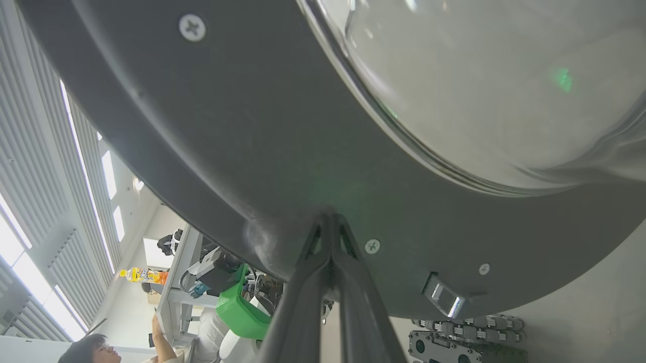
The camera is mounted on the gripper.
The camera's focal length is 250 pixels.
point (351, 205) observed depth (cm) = 11.6
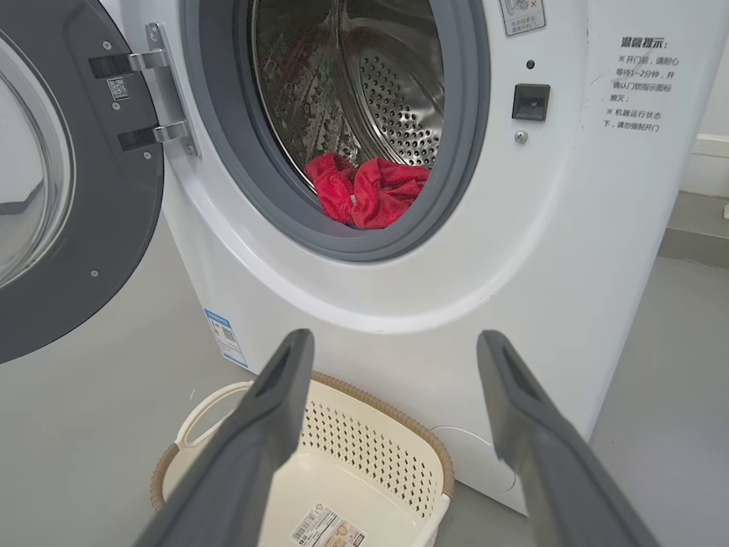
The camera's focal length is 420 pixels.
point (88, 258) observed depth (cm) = 49.2
